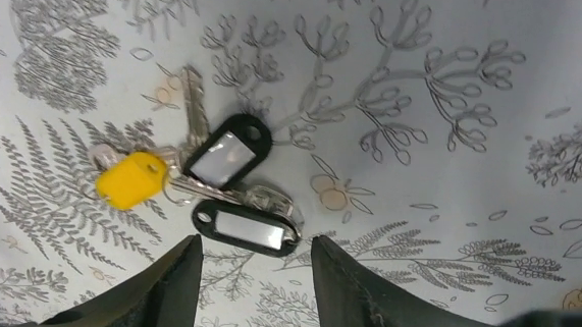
Is the yellow key at pixel 135,178 slimmer than 4 centimetres? Yes
In the displayed image, does the silver key at pixel 193,108 lie down or up relative to the yellow key at pixel 135,178? Up
